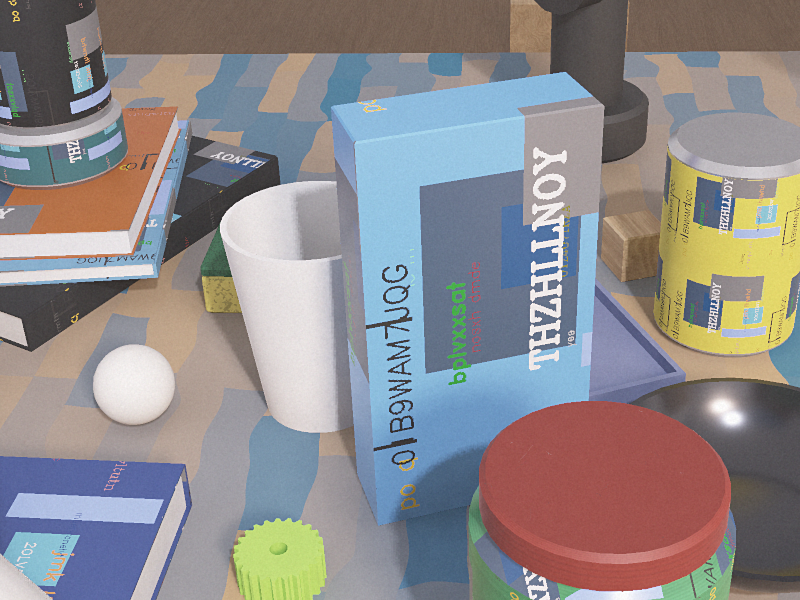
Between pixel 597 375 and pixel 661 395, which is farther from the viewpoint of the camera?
pixel 597 375

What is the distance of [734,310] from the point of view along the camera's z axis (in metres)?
0.620

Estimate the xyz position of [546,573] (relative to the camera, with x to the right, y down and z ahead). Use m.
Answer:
(0.043, 0.081, 0.361)

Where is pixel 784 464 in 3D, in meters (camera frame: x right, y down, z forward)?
(0.174, 0.075, 0.554)

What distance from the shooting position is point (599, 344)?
65.0 centimetres

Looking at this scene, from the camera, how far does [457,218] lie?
47.1cm

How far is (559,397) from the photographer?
1.743 ft

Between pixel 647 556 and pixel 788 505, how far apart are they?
209 millimetres

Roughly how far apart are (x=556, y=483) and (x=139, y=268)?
37.4cm

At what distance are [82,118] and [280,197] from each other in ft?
0.598

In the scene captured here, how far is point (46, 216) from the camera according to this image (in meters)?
0.700

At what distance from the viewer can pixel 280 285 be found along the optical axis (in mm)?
544

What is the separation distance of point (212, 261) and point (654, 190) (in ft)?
0.996

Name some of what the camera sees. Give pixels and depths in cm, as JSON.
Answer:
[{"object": "can", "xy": [64, 153], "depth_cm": 71.6}, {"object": "jar", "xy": [600, 509], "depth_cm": 36.8}]

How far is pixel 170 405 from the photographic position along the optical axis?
24.52 inches

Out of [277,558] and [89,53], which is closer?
[277,558]

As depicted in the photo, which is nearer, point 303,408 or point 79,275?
point 303,408

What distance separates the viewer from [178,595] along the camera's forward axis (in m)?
0.508
